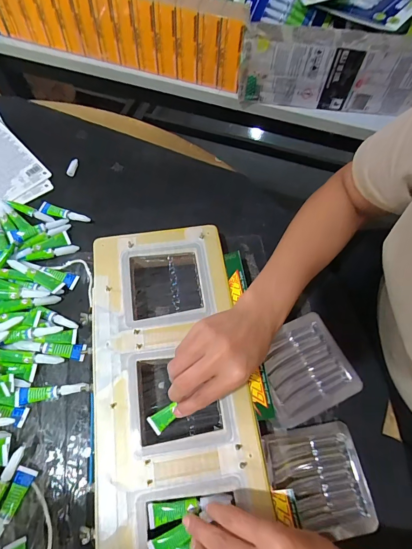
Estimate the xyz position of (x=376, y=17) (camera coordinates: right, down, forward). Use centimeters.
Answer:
(27.1, -40.7, 51.7)

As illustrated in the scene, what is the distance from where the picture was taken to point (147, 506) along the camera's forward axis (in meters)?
0.316

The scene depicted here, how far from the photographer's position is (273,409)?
35.5cm

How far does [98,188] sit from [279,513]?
48.4cm

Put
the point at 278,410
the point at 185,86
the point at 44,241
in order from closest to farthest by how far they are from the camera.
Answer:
the point at 278,410 → the point at 44,241 → the point at 185,86

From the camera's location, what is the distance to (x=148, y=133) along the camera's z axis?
56.5 centimetres

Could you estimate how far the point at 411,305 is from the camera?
30.2 centimetres

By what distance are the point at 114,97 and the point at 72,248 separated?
0.422m

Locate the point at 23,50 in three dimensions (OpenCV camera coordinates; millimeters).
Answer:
(-371, -456, 662)

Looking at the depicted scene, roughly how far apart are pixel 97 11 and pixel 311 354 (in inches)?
25.88

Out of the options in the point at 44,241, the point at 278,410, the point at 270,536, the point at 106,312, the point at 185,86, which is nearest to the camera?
the point at 270,536

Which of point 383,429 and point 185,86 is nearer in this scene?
point 383,429

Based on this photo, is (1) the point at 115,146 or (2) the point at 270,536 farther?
(1) the point at 115,146

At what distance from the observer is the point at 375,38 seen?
0.496 meters

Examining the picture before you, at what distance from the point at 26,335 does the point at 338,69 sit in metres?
0.594

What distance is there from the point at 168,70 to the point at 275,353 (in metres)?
0.553

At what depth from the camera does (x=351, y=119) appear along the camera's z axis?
0.583 m

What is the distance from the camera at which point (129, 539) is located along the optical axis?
0.995ft

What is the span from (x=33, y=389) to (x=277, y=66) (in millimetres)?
579

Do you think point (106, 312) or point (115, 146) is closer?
point (106, 312)

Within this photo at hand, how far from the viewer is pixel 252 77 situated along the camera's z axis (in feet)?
1.777

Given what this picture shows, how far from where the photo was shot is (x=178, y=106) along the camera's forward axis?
0.668 m

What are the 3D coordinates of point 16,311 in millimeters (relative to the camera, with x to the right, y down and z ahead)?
(-237, 46, 407)
